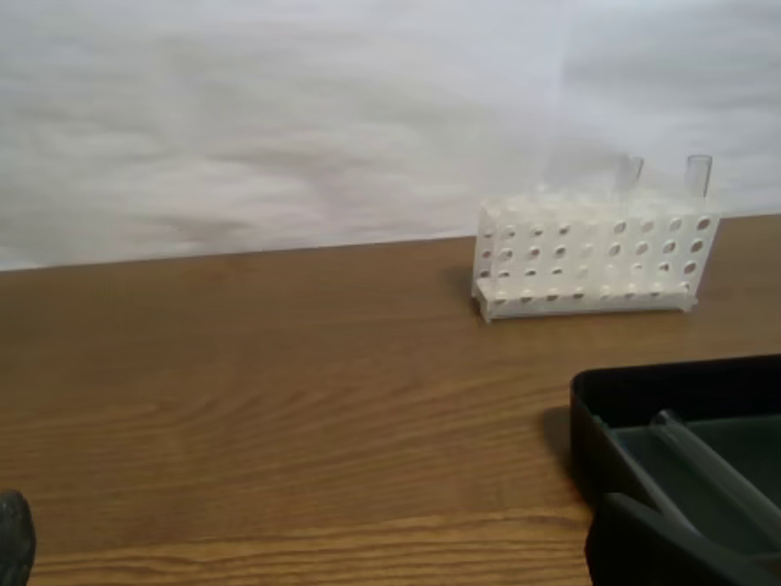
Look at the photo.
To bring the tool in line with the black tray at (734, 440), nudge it right.
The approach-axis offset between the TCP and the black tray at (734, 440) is 8 in.
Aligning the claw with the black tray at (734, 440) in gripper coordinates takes 10 in right and 6 in down.
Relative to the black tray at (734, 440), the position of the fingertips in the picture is lower.
